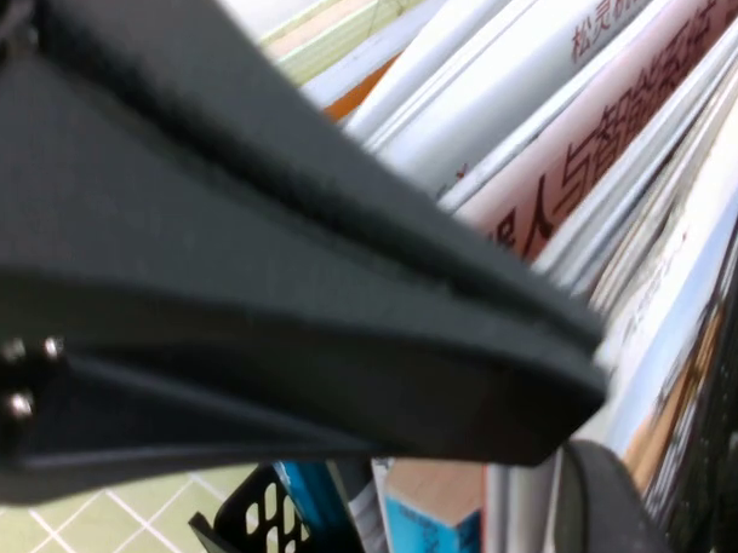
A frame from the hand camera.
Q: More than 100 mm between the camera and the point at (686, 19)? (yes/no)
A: yes
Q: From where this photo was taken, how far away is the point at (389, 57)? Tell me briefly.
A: Maybe 267 mm.
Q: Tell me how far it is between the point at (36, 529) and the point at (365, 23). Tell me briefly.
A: About 368 mm apart.
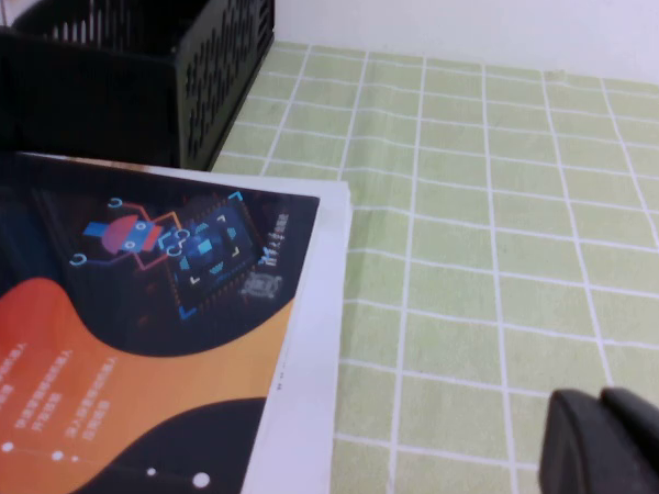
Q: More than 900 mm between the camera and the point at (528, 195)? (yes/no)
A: no
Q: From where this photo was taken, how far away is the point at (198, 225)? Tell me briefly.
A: Maybe 291 mm.
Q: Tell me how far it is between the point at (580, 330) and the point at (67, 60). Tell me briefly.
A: About 272 mm apart.
